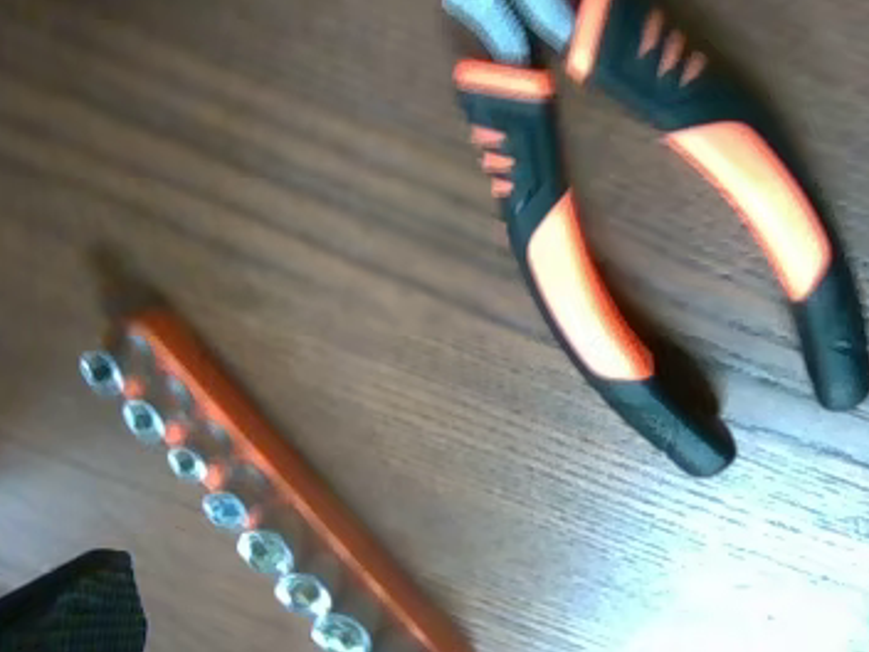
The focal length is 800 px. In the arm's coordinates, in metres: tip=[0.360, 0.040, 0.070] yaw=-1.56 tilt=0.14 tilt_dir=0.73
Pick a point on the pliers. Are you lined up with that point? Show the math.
Pliers: pixel (588, 292)
Going straight down, the gripper lands at: (559, 350)
Offset right in the image ≈ 0.005 m
Offset up in the image ≈ 0.018 m
Image right, in the arm's axes = (cos(yaw), sin(yaw)) = (cos(-1.56), sin(-1.56)) = (0.011, -1.000)
Image up, in the arm's axes = (-sin(yaw), cos(yaw)) = (1.000, 0.011)
Move = offset right × image right + offset up × image up = 0.005 × (0.011, -1.000) + 0.018 × (1.000, 0.011) = (0.018, -0.005) m
Goal = tip + move = (0.360, 0.040) + (0.018, -0.005) = (0.378, 0.035) m
Distance to move = √(0.018² + (-0.005)²) = 0.019 m
Lined up (within 0.02 m)? 0.019 < 0.02, so yes
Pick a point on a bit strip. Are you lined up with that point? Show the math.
Bit strip: pixel (272, 554)
Going straight down, the gripper lands at: (559, 350)
Offset right in the image ≈ -0.060 m
Offset up in the image ≈ -0.044 m
Image right, in the arm's axes = (cos(yaw), sin(yaw)) = (cos(-1.56), sin(-1.56)) = (0.011, -1.000)
Image up, in the arm's axes = (-sin(yaw), cos(yaw)) = (1.000, 0.011)
Move = offset right × image right + offset up × image up = -0.060 × (0.011, -1.000) + (-0.044) × (1.000, 0.011) = (-0.045, 0.060) m
Goal = tip + move = (0.360, 0.040) + (-0.045, 0.060) = (0.315, 0.100) m
Distance to move = √((-0.045)² + 0.060²) = 0.075 m
Lined up (within 0.02 m)? 0.075 ≥ 0.02, so no
